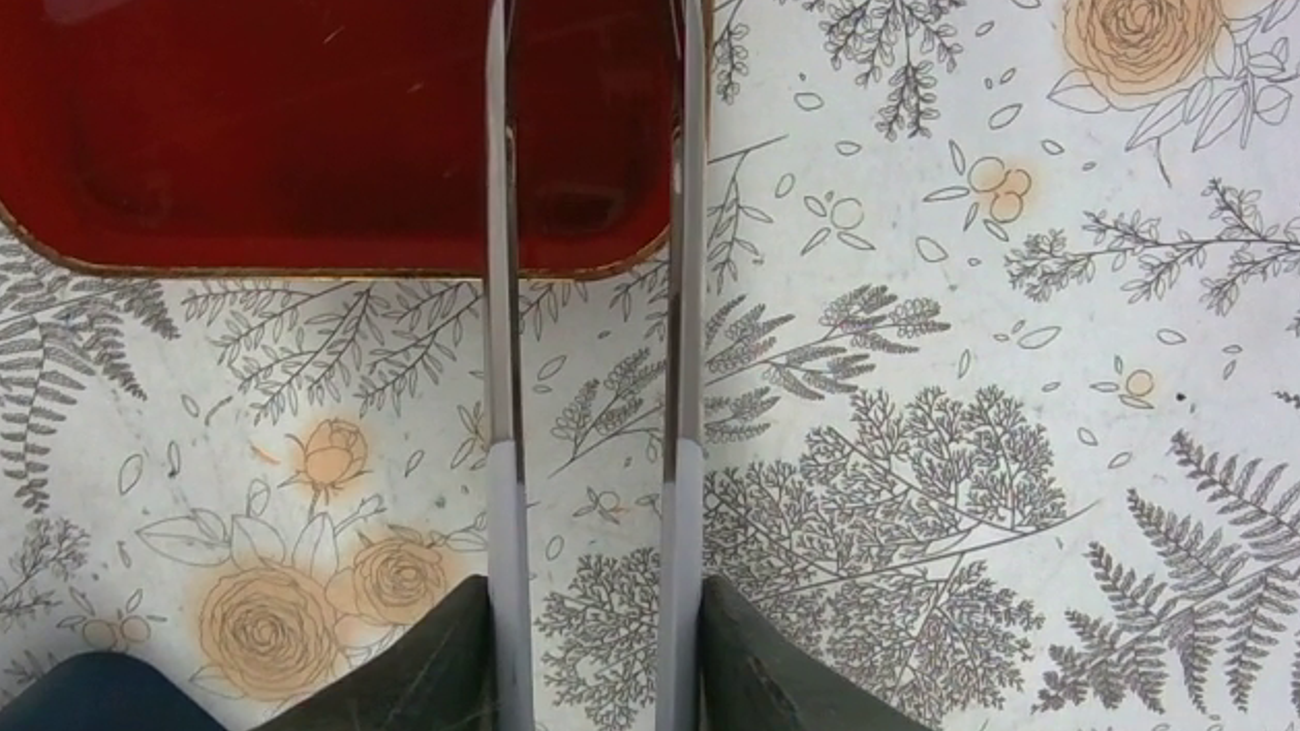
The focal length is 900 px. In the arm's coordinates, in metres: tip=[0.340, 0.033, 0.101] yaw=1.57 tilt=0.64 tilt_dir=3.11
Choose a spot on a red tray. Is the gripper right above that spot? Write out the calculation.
Red tray: at (222, 126)
Spot straight below the gripper: (591, 469)
Offset right in the picture: about -0.090 m
Offset up in the picture: about 0.088 m
Picture right, in the arm's axes = (cos(yaw), sin(yaw)) = (cos(1.57), sin(1.57)) = (0.001, 1.000)
Picture up, in the arm's axes = (-sin(yaw), cos(yaw)) = (-1.000, 0.001)
Move = offset right * picture right + offset up * picture up = -0.090 * (0.001, 1.000) + 0.088 * (-1.000, 0.001) = (-0.088, -0.090) m
New position = tip + move = (0.340, 0.033) + (-0.088, -0.090) = (0.252, -0.057) m
Distance to move = sqrt((-0.088)^2 + (-0.090)^2) = 0.126 m
Lined up (within 0.02 m)? 0.126 >= 0.02, so no
